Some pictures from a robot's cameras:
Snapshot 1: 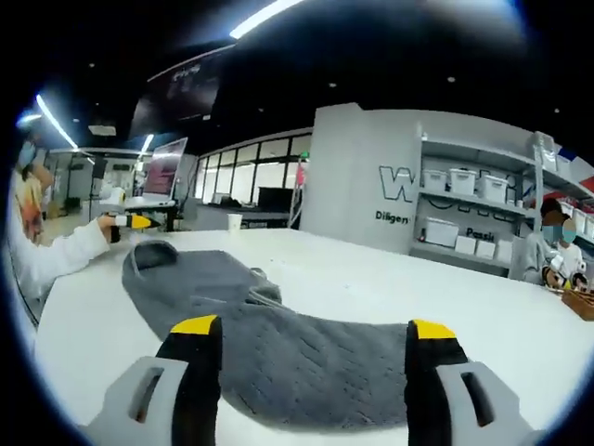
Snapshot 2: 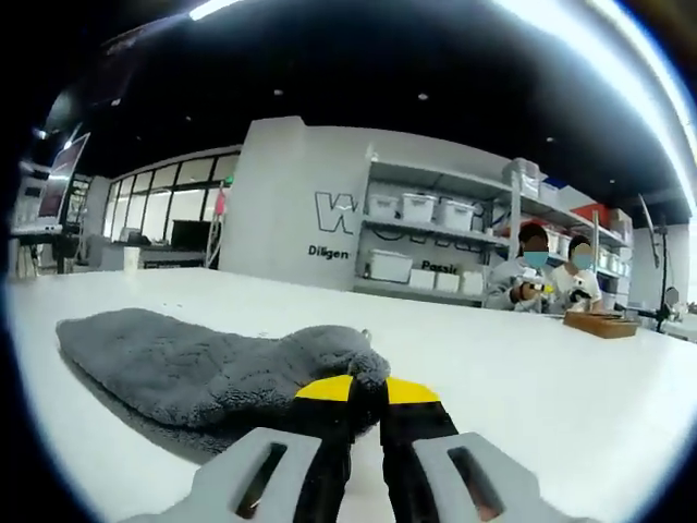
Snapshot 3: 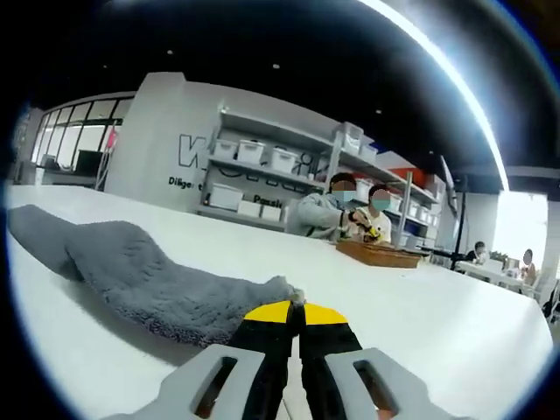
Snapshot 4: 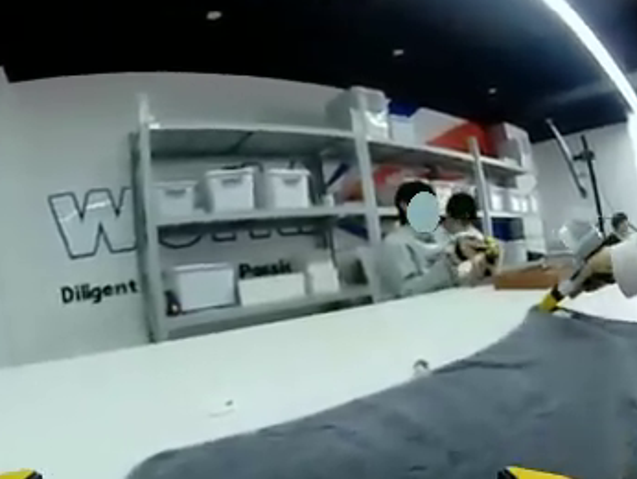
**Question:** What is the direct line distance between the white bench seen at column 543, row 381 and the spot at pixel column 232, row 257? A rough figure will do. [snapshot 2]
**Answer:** 2930 millimeters

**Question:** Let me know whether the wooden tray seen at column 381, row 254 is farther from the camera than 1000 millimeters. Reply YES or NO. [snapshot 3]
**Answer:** NO

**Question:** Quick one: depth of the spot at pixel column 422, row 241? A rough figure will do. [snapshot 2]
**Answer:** 2522 millimeters

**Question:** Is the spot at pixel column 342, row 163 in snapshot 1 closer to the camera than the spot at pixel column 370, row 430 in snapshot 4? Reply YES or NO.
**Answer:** NO

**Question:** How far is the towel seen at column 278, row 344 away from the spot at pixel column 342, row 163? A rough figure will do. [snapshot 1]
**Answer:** 2833 millimeters

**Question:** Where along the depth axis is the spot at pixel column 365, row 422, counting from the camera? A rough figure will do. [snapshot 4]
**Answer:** 300 millimeters

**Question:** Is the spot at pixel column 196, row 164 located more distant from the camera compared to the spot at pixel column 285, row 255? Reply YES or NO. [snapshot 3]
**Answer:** YES

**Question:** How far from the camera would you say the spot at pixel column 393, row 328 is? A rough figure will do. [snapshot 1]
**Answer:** 244 millimeters

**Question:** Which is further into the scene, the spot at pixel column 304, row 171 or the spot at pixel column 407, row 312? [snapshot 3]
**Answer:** the spot at pixel column 304, row 171

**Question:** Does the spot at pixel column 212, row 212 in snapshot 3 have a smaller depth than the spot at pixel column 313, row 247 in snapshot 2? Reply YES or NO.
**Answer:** YES

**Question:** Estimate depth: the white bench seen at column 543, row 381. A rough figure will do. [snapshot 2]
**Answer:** 215 millimeters

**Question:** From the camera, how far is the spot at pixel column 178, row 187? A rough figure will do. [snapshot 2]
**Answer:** 3127 millimeters

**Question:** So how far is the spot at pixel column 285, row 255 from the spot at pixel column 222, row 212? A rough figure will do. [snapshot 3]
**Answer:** 1652 millimeters

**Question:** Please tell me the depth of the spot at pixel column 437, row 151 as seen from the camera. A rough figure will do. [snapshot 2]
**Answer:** 2475 millimeters

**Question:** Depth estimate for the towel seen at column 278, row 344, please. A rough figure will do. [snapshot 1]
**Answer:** 183 millimeters

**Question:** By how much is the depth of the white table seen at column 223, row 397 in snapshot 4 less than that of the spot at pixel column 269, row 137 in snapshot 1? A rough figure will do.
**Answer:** 3840 millimeters

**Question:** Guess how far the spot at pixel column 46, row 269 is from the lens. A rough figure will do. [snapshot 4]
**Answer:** 2083 millimeters

